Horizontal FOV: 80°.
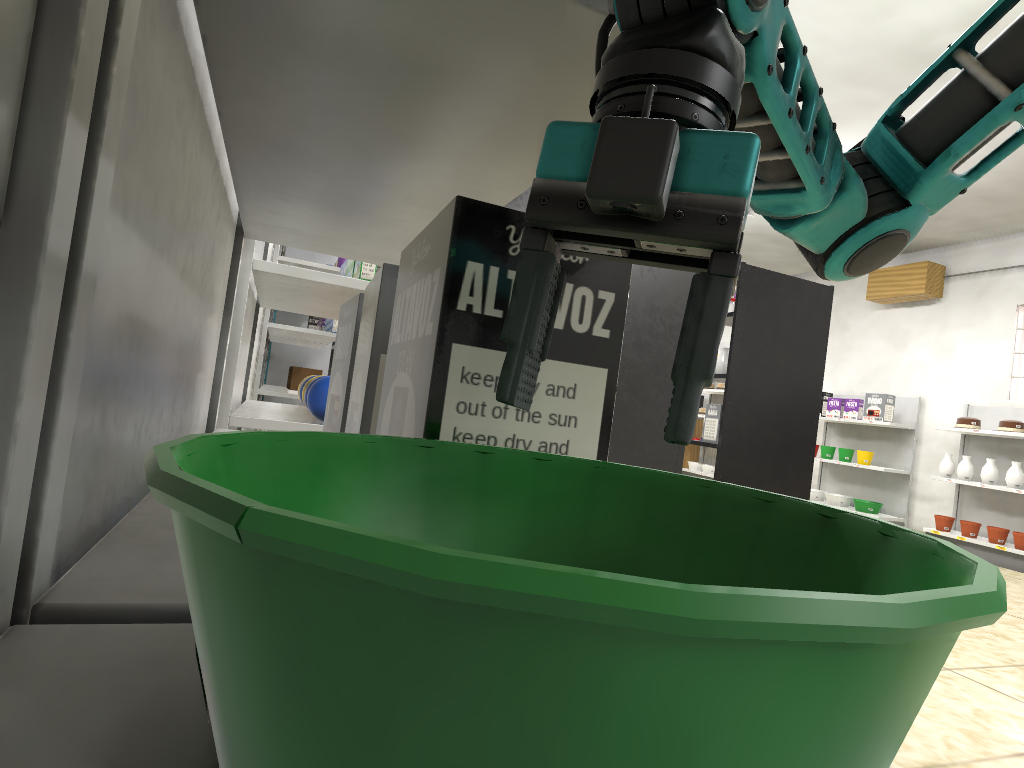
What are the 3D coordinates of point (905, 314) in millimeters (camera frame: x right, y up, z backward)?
(3839, 678, -5904)

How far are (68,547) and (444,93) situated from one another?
45.3 centimetres

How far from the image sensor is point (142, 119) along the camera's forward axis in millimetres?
425

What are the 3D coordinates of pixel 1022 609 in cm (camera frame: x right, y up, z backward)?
(273.6, -120.9, -324.4)

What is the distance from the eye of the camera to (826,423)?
21.390 feet

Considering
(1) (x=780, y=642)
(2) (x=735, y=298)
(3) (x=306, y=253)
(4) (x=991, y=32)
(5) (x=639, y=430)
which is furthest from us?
(3) (x=306, y=253)

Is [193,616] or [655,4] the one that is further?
[655,4]

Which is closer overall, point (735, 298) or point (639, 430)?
point (639, 430)

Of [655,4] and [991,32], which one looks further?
[991,32]

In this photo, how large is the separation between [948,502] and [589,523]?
6.323 m

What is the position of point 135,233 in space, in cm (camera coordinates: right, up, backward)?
(-28.1, 11.2, -45.1)

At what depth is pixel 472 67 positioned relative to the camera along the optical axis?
0.486 meters

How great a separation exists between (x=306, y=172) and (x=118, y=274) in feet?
1.367

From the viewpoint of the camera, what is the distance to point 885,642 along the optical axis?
0.336 feet

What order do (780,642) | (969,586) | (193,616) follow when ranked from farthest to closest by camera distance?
(193,616) > (969,586) > (780,642)

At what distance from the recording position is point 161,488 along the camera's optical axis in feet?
0.427

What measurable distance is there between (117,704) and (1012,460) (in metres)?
6.268

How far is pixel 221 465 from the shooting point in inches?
8.49

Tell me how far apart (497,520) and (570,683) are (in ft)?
0.750

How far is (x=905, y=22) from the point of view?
2803 mm

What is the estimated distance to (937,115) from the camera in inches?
17.00

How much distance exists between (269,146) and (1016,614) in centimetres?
402.4

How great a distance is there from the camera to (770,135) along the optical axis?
0.370m
